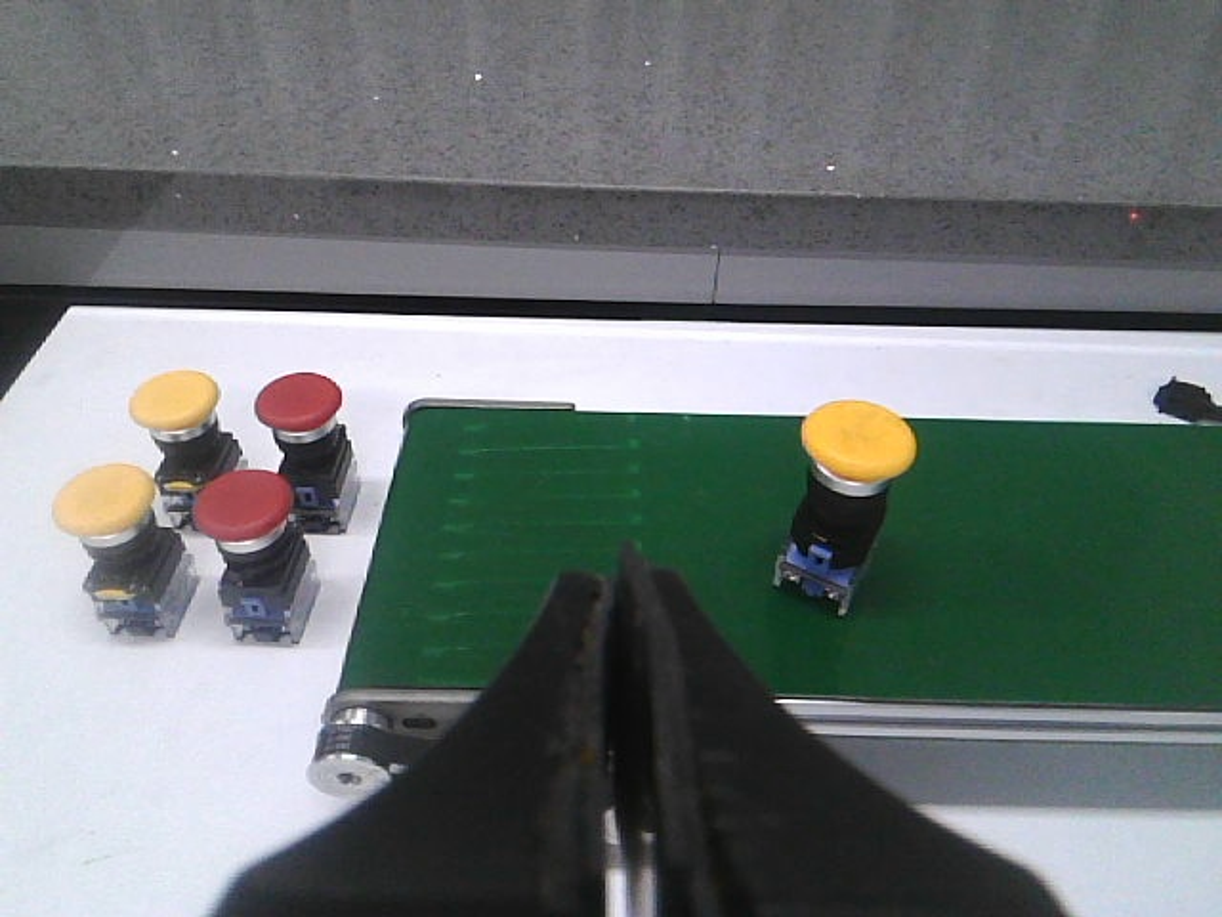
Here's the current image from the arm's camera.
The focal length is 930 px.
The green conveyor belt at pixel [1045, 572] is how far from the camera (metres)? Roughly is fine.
Around 0.37 metres
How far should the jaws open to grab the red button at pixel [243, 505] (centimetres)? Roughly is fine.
Around 4 centimetres
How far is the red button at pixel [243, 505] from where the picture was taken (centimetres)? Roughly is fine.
Around 38 centimetres
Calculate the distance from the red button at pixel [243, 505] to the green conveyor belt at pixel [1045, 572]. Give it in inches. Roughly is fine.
Around 13 inches
